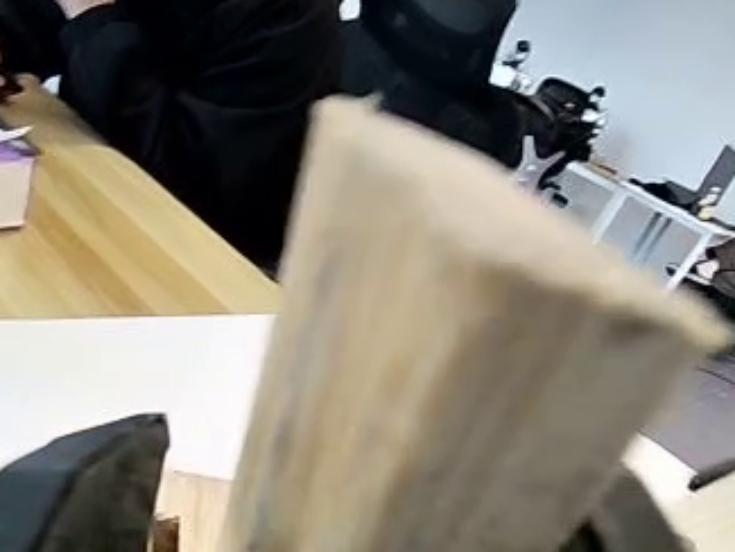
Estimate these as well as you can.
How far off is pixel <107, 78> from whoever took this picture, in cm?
82.3cm
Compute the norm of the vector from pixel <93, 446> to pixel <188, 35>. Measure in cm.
85.0cm
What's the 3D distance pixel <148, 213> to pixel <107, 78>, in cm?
22.0cm
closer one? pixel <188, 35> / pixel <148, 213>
pixel <148, 213>
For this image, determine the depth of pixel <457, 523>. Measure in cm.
6.1cm
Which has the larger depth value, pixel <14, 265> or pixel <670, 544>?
pixel <14, 265>
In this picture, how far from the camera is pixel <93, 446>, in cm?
7.5cm
